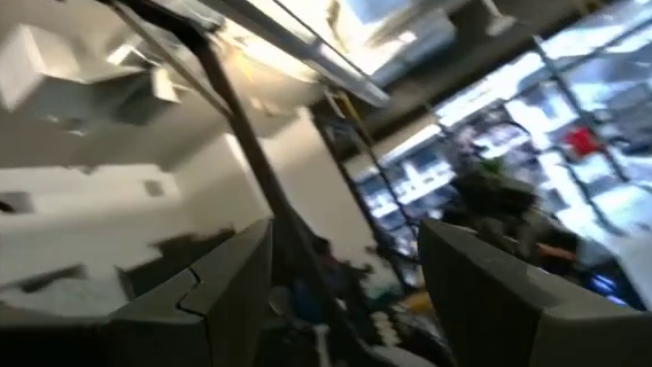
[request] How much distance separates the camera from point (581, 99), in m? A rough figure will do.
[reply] 4.1 meters
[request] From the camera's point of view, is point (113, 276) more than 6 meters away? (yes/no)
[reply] no
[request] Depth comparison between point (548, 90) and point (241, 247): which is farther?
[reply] point (548, 90)
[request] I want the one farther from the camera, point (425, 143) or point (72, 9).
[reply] point (425, 143)
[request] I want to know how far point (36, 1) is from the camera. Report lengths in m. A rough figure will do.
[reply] 2.0 meters
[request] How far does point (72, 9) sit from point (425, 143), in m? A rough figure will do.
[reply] 3.5 meters
